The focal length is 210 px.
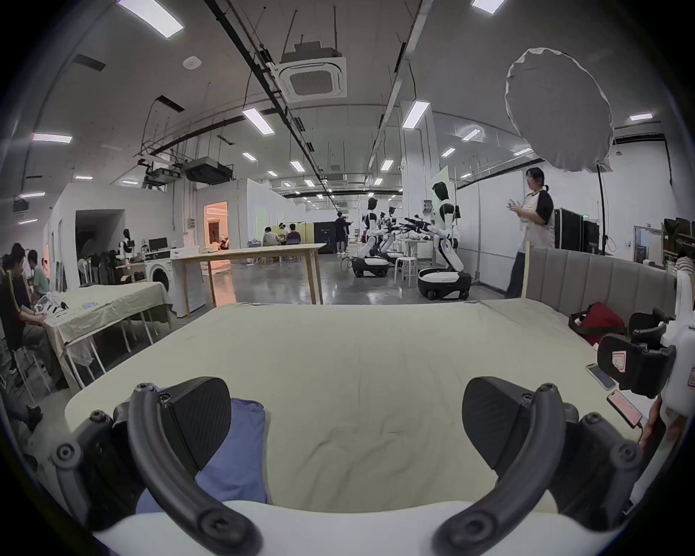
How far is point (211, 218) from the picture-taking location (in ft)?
21.03

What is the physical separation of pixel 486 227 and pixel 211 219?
833.3cm

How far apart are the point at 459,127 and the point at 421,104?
4025 millimetres

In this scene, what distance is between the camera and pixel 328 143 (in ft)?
22.90

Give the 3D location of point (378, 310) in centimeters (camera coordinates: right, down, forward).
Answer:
(15.8, 16.4, 105.1)

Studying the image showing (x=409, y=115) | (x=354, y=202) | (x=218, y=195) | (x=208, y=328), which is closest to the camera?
(x=208, y=328)

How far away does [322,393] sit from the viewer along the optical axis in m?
0.46

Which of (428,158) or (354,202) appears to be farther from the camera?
(354,202)

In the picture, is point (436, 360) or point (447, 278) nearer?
point (436, 360)

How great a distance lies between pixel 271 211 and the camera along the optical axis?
734.7cm

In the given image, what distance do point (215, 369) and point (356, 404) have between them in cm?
45.1

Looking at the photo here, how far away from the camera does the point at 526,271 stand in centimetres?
102.7

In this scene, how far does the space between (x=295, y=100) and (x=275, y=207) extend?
5220mm

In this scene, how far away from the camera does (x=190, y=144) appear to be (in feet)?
15.68

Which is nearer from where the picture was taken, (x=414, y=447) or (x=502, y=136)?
(x=414, y=447)

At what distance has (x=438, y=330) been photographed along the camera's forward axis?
30.40 inches

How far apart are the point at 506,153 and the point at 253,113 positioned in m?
8.81

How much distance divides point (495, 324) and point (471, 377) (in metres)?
0.43

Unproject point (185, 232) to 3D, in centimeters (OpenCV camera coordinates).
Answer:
(-566.9, -162.8, 564.8)

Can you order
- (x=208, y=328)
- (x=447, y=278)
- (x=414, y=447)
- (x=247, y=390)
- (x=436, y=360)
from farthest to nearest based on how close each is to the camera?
(x=447, y=278) > (x=208, y=328) > (x=436, y=360) > (x=247, y=390) > (x=414, y=447)

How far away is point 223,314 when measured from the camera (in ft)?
3.26

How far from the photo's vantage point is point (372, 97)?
4384 mm

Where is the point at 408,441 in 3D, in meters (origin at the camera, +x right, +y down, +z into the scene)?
(0.115, 0.311, 0.303)
